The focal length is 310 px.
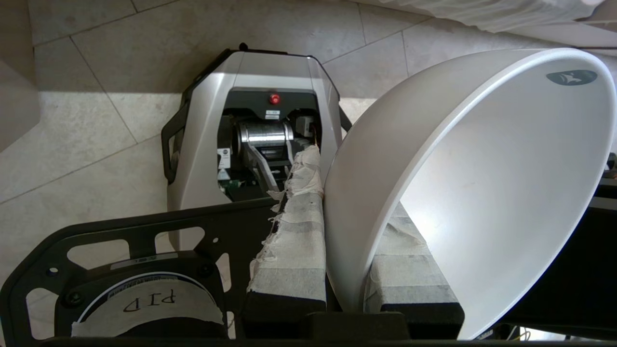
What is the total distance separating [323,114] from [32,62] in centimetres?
77.0

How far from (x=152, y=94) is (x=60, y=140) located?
0.290 meters

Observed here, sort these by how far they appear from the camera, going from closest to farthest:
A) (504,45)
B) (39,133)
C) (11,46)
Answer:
1. (11,46)
2. (39,133)
3. (504,45)

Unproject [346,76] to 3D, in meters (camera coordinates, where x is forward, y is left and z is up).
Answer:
(1.235, -0.150, 0.403)

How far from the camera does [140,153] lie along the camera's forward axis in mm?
1004

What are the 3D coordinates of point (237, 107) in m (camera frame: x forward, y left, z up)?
(0.846, 0.193, 0.192)

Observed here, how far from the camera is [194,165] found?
83.7 centimetres

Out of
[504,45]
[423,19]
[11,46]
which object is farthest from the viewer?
[504,45]

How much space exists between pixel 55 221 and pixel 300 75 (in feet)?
2.877

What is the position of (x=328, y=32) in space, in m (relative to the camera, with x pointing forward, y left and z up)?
(1.139, -0.073, 0.536)

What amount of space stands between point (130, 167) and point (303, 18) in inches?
30.42

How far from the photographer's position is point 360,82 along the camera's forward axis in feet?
4.170

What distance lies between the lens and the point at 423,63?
4.527ft

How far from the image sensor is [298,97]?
2.986ft

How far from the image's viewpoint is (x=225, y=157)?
920 mm

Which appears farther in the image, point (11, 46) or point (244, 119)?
point (244, 119)

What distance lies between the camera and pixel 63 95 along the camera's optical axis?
33.93 inches

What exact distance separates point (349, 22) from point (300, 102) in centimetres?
47.1

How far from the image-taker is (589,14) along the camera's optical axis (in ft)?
3.328

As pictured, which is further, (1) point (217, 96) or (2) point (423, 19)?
(2) point (423, 19)

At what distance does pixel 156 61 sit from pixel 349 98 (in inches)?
28.03

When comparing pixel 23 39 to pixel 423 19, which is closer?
pixel 23 39

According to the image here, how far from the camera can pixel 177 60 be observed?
0.958 metres
